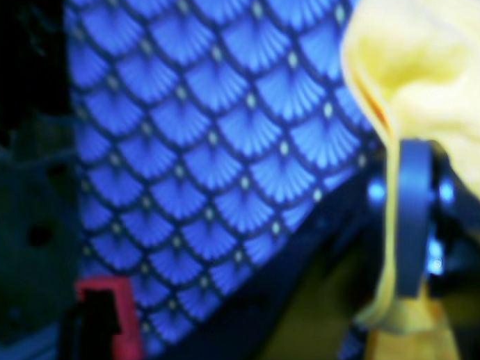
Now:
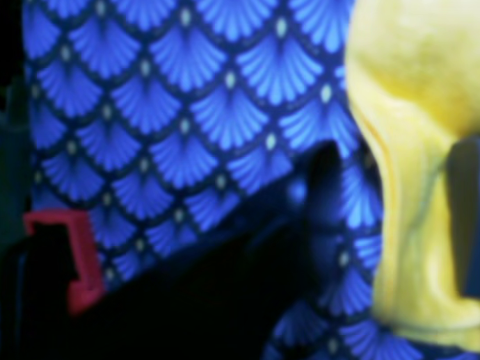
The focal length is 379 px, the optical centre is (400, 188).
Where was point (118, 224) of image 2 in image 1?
[154, 287]
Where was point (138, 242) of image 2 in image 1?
[171, 302]
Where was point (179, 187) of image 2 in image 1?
[206, 259]
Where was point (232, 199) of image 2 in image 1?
[247, 267]
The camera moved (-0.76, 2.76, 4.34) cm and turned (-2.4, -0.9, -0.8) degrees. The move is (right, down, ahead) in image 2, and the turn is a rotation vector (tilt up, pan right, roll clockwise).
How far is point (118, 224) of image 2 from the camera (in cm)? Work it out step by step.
Match in image 1: (154, 287)
Lens distortion: small
Corrected for the turn = (154, 287) rotated by (2.4, 0.9, 0.8) degrees = (163, 266)
Shift in x = 163 - 118 = 45 px
Pixels from centre = 163 - 400 = -237 px
Depth = (focal length · move right - pixels from centre · move ahead) / shift = (379 · (-0.76) - (-237) · 4.34) / 45 = (-288.04 - (-1028.58)) / 45 = 740.54 / 45 = 16.5 cm
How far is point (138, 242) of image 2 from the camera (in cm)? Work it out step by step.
Match in image 1: (171, 302)
Lens distortion: small
Corrected for the turn = (171, 302) rotated by (2.4, 0.9, 0.8) degrees = (180, 281)
Shift in x = 180 - 138 = 42 px
Pixels from centre = 180 - 400 = -220 px
Depth = (focal length · move right - pixels from centre · move ahead) / shift = (379 · (-0.76) - (-220) · 4.34) / 42 = (-288.04 - (-954.8)) / 42 = 666.76 / 42 = 15.9 cm
